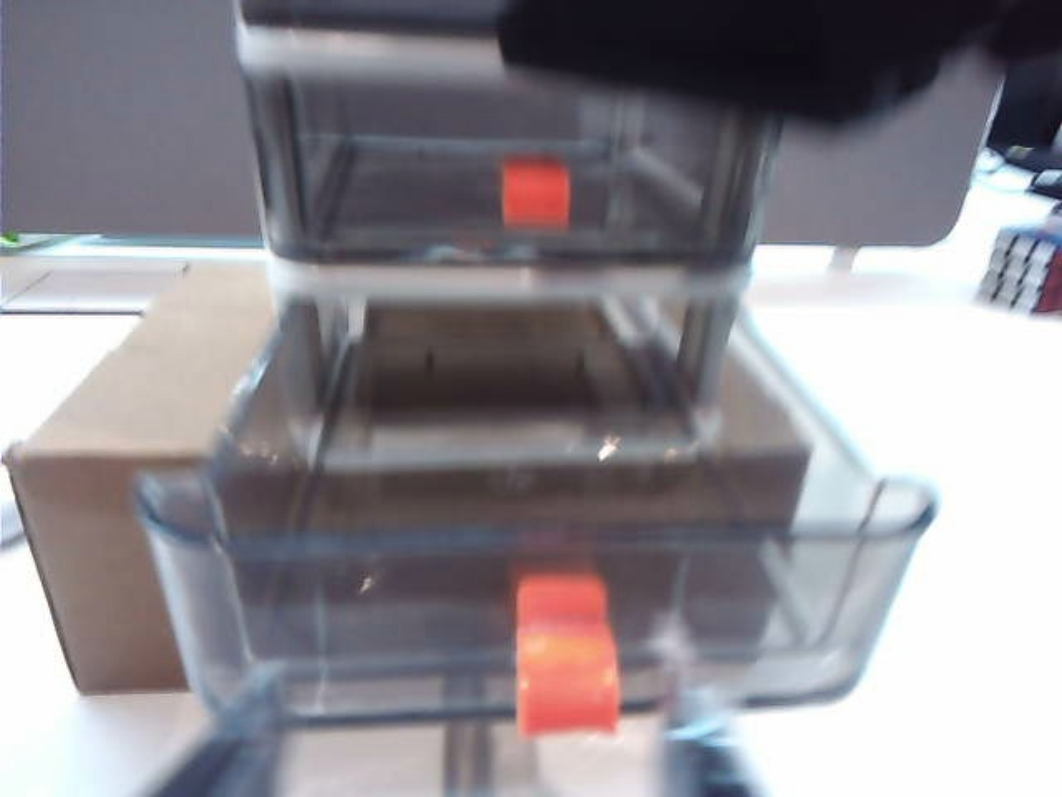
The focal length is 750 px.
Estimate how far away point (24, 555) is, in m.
0.301
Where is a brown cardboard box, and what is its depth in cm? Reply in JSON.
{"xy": [98, 484], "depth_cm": 21.1}
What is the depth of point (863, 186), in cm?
64.2
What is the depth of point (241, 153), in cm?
60.2
